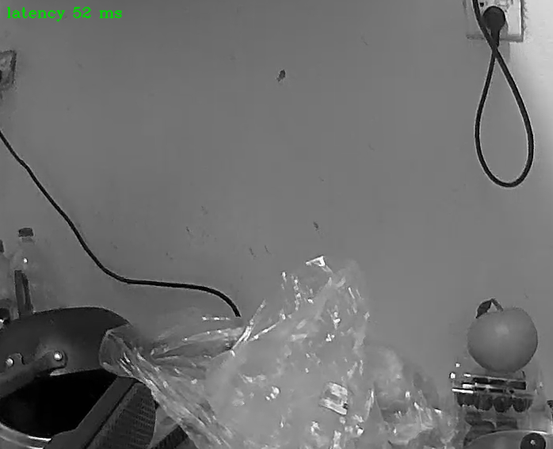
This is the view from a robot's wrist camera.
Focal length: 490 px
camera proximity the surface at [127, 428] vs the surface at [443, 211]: surface at [127, 428]
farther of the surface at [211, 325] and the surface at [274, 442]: surface at [211, 325]
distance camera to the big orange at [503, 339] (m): 0.565
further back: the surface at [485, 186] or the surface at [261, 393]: surface at [485, 186]
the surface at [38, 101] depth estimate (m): 0.930
